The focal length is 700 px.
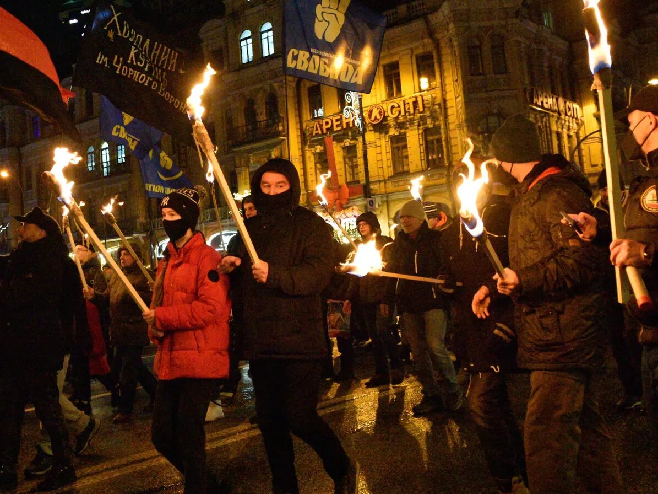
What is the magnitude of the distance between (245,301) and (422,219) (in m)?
4.09

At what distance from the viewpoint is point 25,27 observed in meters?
7.41

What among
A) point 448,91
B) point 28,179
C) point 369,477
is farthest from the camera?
point 28,179

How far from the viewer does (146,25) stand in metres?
7.91

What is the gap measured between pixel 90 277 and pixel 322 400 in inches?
145

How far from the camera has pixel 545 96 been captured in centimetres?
3519

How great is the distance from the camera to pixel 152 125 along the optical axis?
749 cm

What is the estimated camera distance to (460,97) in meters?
32.9

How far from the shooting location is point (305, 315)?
3794 millimetres

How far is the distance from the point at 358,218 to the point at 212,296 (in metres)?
4.34

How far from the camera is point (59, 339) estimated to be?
5148mm

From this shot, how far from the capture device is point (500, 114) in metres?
33.3

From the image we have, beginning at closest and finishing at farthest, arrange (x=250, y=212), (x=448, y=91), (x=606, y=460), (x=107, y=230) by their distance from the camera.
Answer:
(x=606, y=460), (x=250, y=212), (x=448, y=91), (x=107, y=230)

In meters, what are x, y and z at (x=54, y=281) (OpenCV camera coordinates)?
(-2.06, 0.26, 5.09)

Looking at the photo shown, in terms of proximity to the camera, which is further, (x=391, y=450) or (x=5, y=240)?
(x=5, y=240)

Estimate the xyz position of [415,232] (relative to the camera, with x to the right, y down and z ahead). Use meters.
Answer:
(0.93, -0.15, 7.67)

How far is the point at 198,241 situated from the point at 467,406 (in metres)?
1.79

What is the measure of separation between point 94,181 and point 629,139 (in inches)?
1766

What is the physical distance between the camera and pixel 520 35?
1346 inches

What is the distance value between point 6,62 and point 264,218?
4574 mm

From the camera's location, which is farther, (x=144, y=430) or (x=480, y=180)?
(x=144, y=430)

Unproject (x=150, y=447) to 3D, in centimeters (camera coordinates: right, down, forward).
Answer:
(-159, 179, 611)
